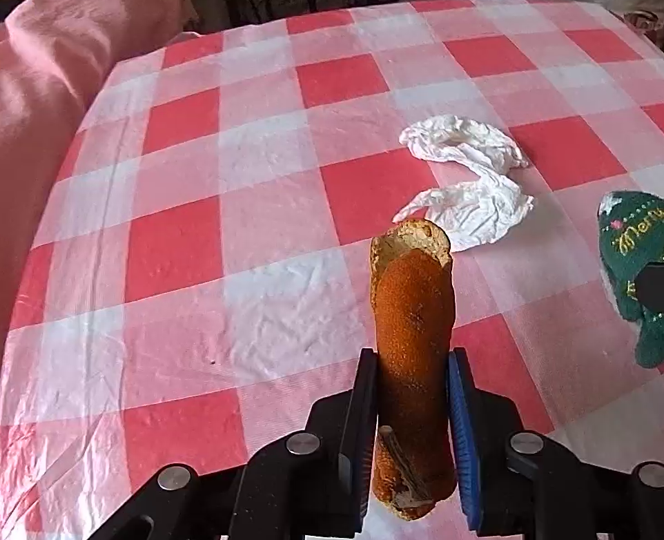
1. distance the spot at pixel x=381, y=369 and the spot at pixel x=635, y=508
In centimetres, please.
7.4cm
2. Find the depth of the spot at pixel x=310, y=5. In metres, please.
1.119m
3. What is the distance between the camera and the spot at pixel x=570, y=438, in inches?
5.2in
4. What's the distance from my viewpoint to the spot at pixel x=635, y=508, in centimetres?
5.1cm
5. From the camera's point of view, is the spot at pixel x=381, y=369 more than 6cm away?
yes
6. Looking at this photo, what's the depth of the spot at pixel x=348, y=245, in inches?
7.6in
